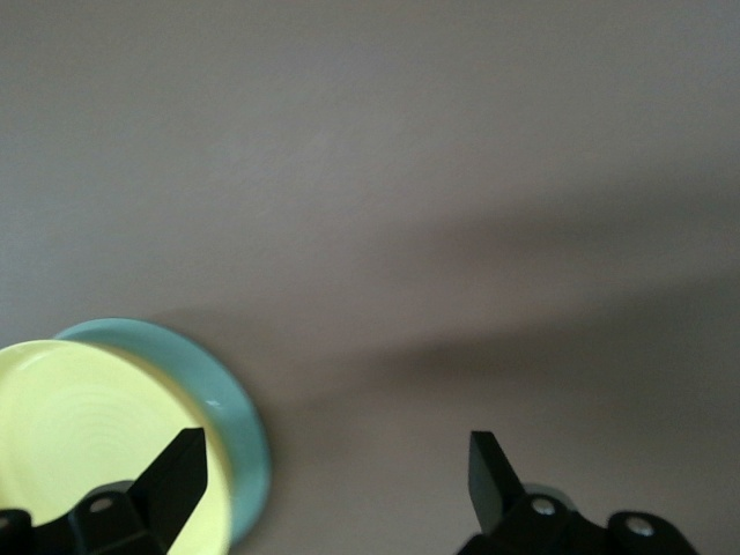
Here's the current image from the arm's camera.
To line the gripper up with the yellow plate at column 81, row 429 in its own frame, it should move 0.16 metres to the left and 0.04 metres down.
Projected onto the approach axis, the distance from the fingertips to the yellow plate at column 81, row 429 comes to 0.10 metres.
